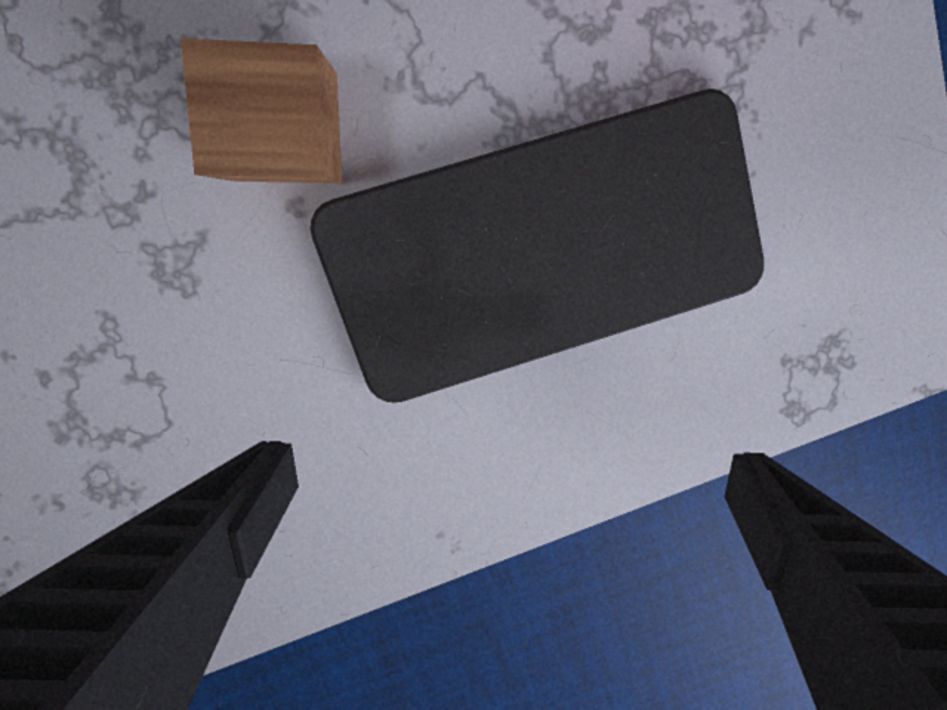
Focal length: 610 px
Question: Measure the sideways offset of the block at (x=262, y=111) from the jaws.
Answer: That's 7.3 centimeters left.

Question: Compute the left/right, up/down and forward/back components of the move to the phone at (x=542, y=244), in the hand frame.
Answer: Head 0.9 centimeters right, 0.9 centimeters up and 12.3 centimeters forward.

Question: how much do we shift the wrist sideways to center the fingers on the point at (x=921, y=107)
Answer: That's 15.7 centimeters right.

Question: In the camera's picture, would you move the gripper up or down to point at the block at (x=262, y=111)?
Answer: Needs to go up.

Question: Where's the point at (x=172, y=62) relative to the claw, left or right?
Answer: The point at (x=172, y=62)? left.

